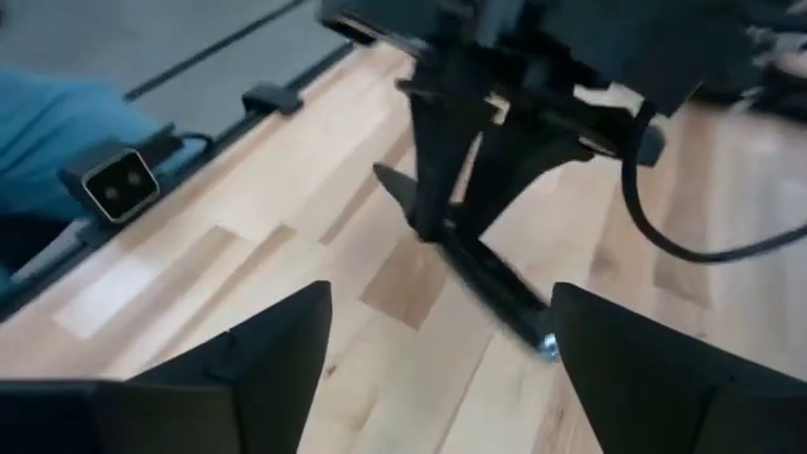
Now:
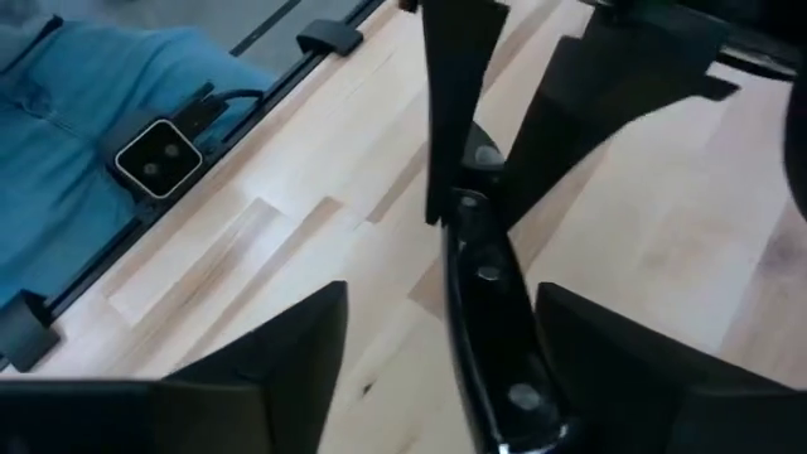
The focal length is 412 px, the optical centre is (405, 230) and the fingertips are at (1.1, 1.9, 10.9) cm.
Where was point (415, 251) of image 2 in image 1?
[361, 266]
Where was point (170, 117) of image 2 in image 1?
[138, 149]
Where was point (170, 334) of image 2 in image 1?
[124, 348]
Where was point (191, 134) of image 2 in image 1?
[151, 165]
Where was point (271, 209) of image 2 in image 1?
[229, 234]
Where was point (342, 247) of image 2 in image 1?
[298, 264]
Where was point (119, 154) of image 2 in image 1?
[87, 177]
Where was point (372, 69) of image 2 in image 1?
[313, 127]
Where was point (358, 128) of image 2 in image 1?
[305, 171]
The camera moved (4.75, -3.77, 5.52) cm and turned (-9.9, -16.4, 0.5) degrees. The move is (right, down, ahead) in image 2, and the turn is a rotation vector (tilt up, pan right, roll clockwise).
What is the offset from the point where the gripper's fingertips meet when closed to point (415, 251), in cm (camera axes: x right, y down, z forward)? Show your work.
Same point in image 1: (361, 266)
Lens distortion: small
With the camera's turn undone = (361, 266) rotated by (9.9, 16.4, -0.5) degrees = (480, 194)
Shift in x = 480 - 415 = 65 px
Pixels from centre = 480 - 405 = 75 px
Depth = (focal length * move right - pixels from centre * move ahead) / shift = (412 * 4.75 - 75 * 5.52) / 65 = (1957 - 414) / 65 = 1543 / 65 = 23.7 cm
Right of the camera = (x - centre x) * depth / focal length = (415 - 405) * 23.7 / 412 = 0.6 cm
Down from the camera = (y - centre y) * depth / focal length = (251 - 230) * 23.7 / 412 = 1.2 cm
Offset = (right, down, depth) - fingertips = (0.6, 1.2, 23.7) - (1.1, 1.9, 10.9) = (-0.5, -0.7, 12.8) cm
Would closing now pinch that exact spot? no
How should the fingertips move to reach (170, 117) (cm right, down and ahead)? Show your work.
Same point in image 1: (138, 149)
Lens distortion: small
With the camera's turn undone = (138, 149) rotated by (9.9, 16.4, -0.5) degrees = (274, 89)
Shift in x = 274 - 170 = 104 px
Pixels from centre = 274 - 405 = -131 px
Depth = (focal length * move right - pixels from centre * move ahead) / shift = (412 * 4.75 - (-131) * 5.52) / 104 = (1957 - (-723.12)) / 104 = 2680.12 / 104 = 25.8 cm
Right of the camera ≈ -14.9 cm
Down from the camera ≈ -7.2 cm
Offset = (right, down, depth) - fingertips = (-14.9, -7.2, 25.8) - (1.1, 1.9, 10.9) = (-16.0, -9.1, 14.9) cm
Would closing now pinch that exact spot? no
